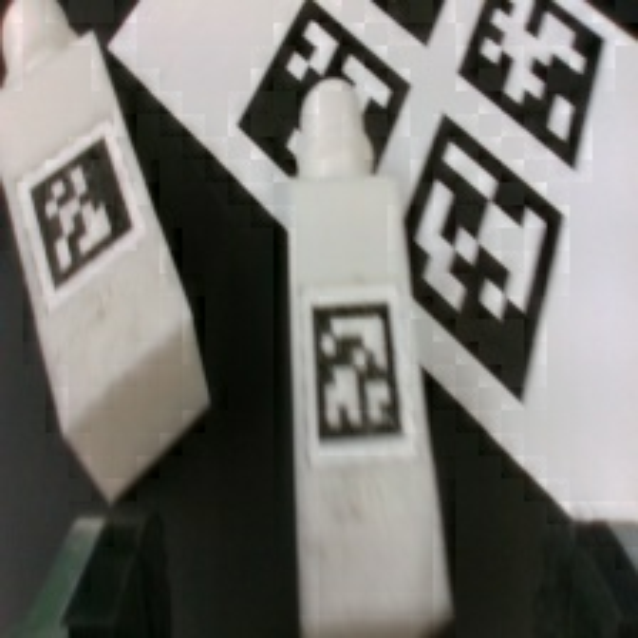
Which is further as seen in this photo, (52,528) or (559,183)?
(559,183)

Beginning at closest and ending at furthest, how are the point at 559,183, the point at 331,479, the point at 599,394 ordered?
1. the point at 331,479
2. the point at 599,394
3. the point at 559,183

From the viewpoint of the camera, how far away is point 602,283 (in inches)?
6.10

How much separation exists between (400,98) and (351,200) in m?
0.063

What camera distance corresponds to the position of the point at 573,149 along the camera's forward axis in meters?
0.172

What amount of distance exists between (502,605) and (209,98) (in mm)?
134

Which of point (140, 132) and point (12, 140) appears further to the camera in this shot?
point (140, 132)

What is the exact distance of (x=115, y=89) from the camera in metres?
0.164

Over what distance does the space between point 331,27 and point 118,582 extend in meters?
0.146

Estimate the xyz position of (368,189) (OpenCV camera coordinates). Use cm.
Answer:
(1.2, -1.9, 12.2)

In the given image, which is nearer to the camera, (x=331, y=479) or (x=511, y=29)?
(x=331, y=479)

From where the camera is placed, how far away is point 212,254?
14.7 cm

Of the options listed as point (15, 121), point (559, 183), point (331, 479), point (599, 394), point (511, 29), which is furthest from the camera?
point (511, 29)

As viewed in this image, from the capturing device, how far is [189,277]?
14.5 cm

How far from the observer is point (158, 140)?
0.159 metres

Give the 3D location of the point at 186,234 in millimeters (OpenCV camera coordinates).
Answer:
(-45, -15, 149)

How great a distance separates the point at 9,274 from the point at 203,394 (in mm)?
68

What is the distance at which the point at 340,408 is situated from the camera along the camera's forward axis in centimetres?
10.4

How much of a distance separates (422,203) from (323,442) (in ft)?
0.258

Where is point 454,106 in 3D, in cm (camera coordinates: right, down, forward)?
(5.0, -4.5, 17.4)

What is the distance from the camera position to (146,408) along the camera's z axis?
4.45 inches

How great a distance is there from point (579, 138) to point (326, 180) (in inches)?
4.39

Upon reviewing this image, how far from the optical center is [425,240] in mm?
155
